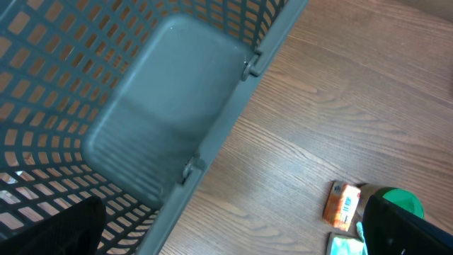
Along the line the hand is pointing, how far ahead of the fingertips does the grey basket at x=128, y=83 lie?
38.5 cm.
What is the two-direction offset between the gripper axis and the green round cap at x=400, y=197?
26.5 cm to the right and 17.6 cm down.
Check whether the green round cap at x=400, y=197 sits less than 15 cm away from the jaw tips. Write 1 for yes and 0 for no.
0
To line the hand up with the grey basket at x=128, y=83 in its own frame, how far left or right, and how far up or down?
20.1 cm to the left and 5.1 cm down.
